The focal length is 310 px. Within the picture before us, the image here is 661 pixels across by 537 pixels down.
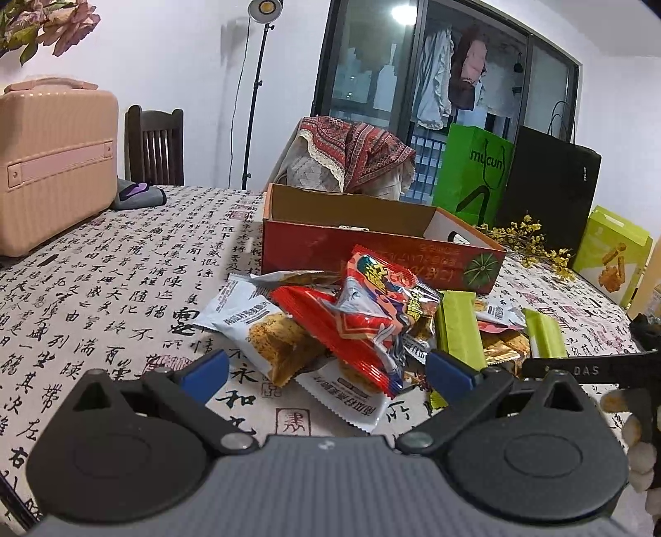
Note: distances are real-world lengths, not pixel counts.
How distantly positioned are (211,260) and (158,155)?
836 mm

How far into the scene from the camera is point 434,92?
90.16 inches

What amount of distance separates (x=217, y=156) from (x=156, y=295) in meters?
1.751

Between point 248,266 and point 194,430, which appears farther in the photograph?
point 248,266

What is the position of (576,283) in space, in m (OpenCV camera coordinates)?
(0.591, 0.019, 0.557)

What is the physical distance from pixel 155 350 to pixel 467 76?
304.1 centimetres

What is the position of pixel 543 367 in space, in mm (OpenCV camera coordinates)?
(180, 77, 204)

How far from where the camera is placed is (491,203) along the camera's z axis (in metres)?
0.722

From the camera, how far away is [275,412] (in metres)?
0.188

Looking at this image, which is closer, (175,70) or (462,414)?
(462,414)

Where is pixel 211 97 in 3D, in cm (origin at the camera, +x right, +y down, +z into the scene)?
(-66.3, -101.1, 146.2)

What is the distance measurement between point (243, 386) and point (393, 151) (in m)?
1.276

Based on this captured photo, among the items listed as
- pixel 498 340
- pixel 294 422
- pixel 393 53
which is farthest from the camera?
pixel 393 53

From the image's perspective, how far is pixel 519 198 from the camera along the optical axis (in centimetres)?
68.2

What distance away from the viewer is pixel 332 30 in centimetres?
161.6

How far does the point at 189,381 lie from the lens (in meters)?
0.096

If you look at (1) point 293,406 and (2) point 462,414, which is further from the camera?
(1) point 293,406

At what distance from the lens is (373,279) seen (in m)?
0.263

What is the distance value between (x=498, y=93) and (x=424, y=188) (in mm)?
1610

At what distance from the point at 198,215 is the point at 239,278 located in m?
0.281

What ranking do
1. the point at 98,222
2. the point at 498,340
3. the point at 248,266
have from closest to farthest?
the point at 498,340 < the point at 248,266 < the point at 98,222

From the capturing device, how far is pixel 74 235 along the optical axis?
0.373 m

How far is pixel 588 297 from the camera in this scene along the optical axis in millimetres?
486
